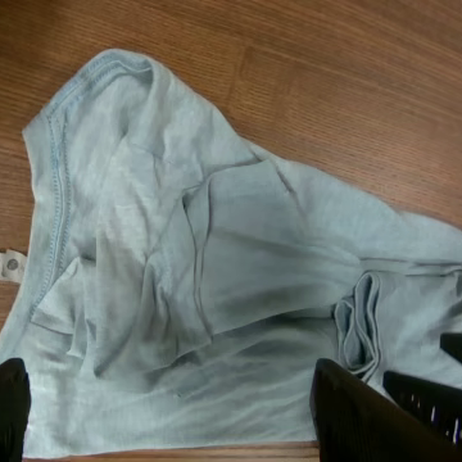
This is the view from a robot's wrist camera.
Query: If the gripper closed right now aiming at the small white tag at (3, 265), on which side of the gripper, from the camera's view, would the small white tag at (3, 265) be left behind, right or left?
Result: left
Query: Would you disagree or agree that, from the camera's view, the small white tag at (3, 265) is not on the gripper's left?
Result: disagree
